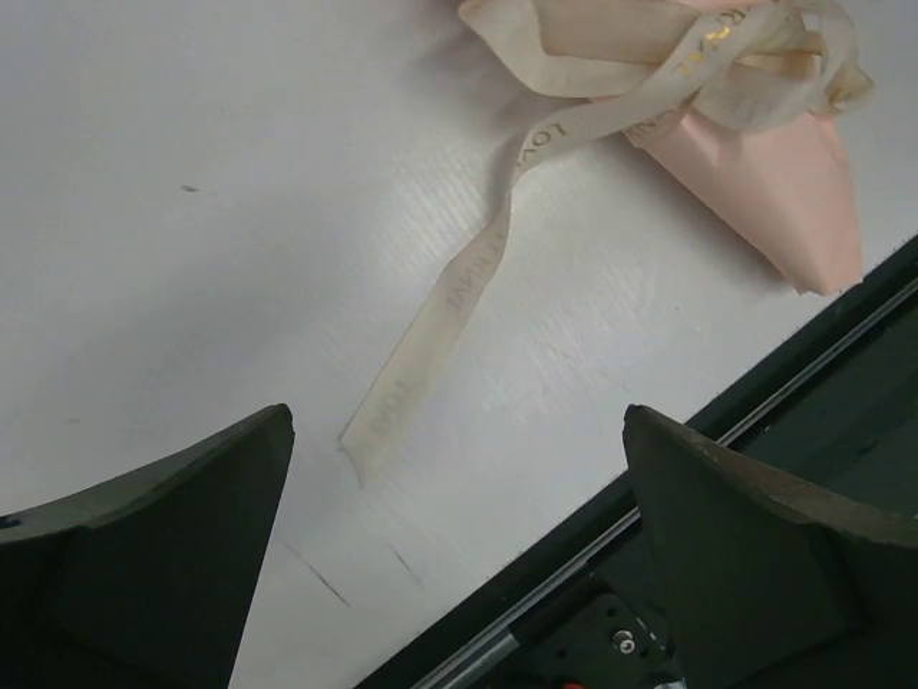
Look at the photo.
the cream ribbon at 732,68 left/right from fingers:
Right by 116 millimetres.
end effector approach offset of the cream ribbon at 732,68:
162 millimetres.
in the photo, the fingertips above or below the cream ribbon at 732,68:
Below.
